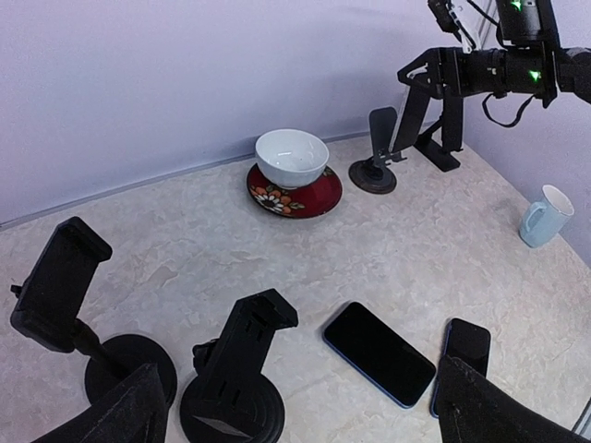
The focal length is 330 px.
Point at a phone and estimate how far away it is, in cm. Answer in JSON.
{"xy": [360, 337], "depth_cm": 37.9}
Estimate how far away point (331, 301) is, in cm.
42.1
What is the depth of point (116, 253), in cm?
42.3
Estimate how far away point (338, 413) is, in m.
0.320
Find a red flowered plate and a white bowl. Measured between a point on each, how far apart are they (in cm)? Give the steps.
Red flowered plate: pixel (312, 200), depth ~ 53.4 cm
White bowl: pixel (292, 156), depth ~ 55.7 cm
Offset across the image ~ 8.5 cm
Depth offset = 55.7 - 53.4 = 2.3 cm
Distance = sqrt(offset across the image**2 + depth offset**2) = sqrt(8.5**2 + 2.3**2) = 8.8 cm
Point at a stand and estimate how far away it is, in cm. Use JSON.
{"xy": [231, 405], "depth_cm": 12.4}
